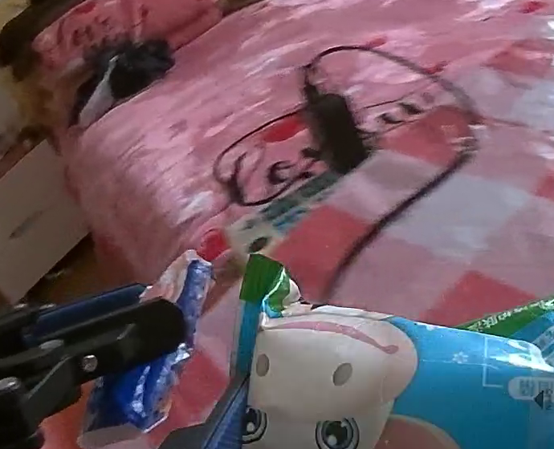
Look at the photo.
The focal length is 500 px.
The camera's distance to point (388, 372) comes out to 0.10 meters.
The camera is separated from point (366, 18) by 0.94 meters.
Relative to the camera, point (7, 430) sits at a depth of 0.10 meters.
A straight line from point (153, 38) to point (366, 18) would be 0.82 meters long.
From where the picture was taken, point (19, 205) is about 1.64 meters away.
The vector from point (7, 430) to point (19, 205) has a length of 1.78 meters.
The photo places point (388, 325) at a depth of 0.10 meters.
